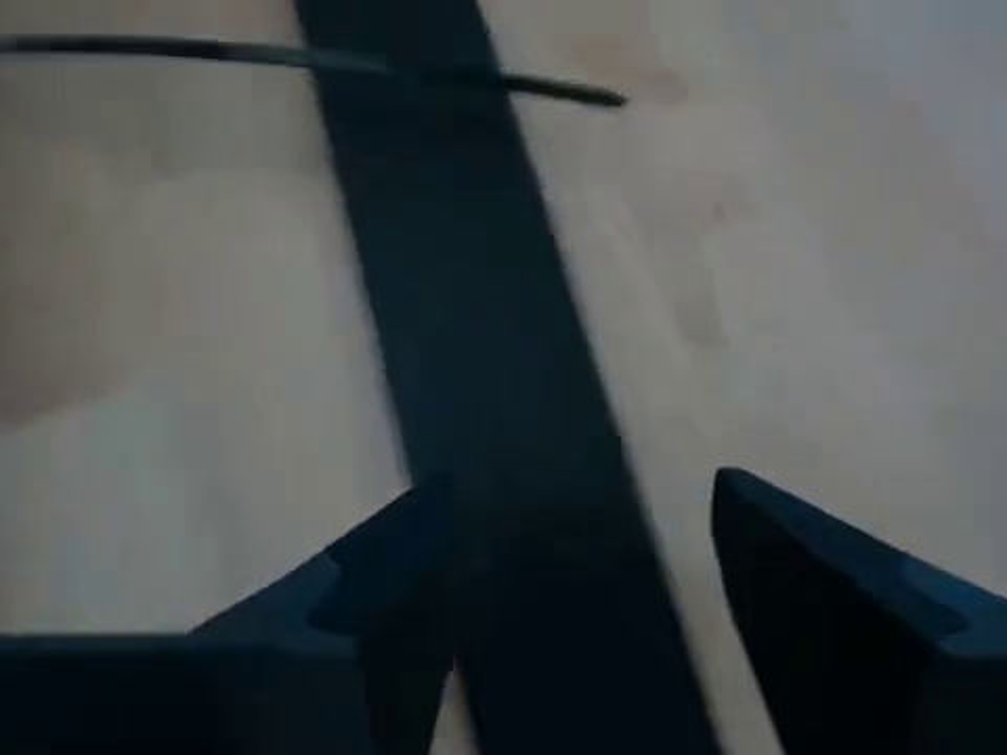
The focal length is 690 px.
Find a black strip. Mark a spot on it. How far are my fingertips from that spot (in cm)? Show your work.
Where the fingertips would meet: pixel (594, 497), depth ≈ 10.9 cm
Black strip: pixel (573, 659), depth ≈ 14.5 cm
Ahead = object depth - fingertip depth = 14.5 - 10.9 = 3.6 cm
Right of the fingertips ≈ -0.1 cm
Down from the fingertips ≈ 4.1 cm
Distance = √(ahead² + right² + down²) = √(3.6² + (-0.1)² + 4.1²) = 5.5 cm
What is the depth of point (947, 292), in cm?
17.2
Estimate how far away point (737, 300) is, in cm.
17.3
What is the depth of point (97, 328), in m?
0.178
